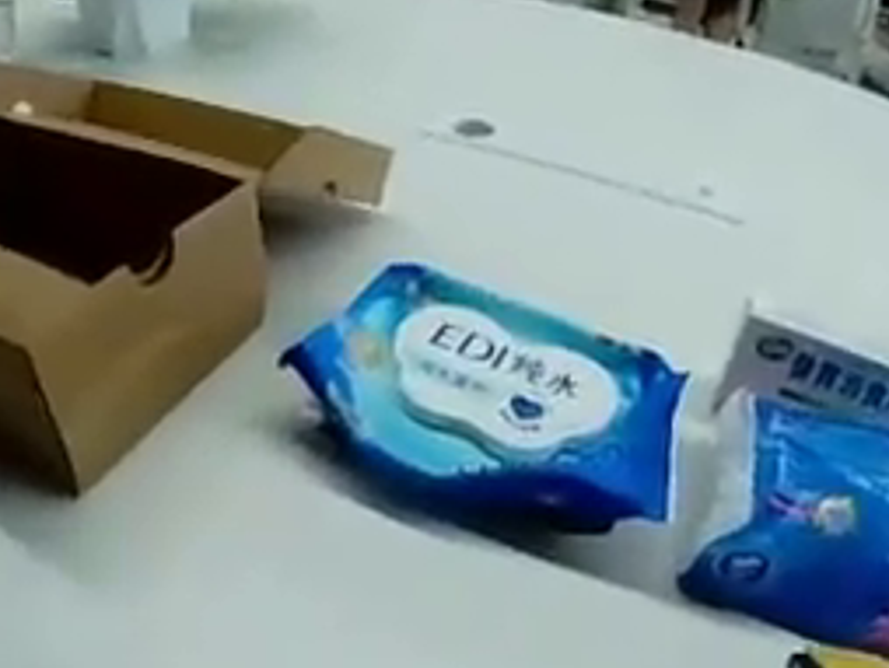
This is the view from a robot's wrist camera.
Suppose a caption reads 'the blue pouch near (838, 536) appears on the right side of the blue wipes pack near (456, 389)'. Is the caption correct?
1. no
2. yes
2.
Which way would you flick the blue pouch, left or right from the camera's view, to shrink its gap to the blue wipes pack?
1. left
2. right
1.
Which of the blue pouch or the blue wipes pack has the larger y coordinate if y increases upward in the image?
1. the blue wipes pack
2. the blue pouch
1.
